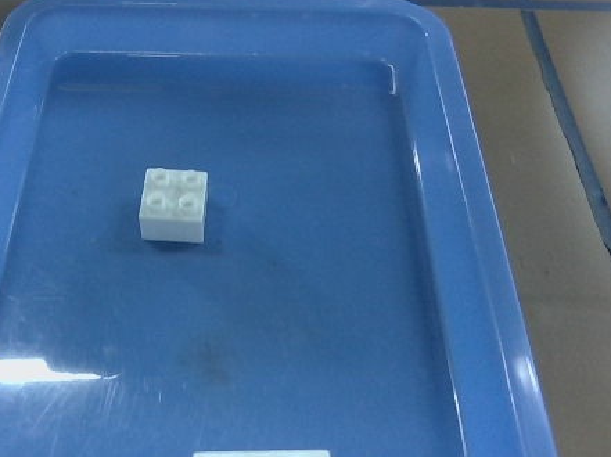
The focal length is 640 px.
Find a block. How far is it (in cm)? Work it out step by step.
Location: (175, 194)
Endpoints: (170, 240), (175, 171)
Size in pixels = √((175 − 170)² + (240 − 171)²) = 69 px
Physical size ≈ 3.7 cm
Distance = focal length × physical size ÷ size in pixels = 640 × 3.7 ÷ 69 = 34.3 cm
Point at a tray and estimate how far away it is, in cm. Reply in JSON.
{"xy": [341, 316], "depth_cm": 31.3}
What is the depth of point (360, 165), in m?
0.366
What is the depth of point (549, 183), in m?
0.361
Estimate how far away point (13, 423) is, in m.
0.284
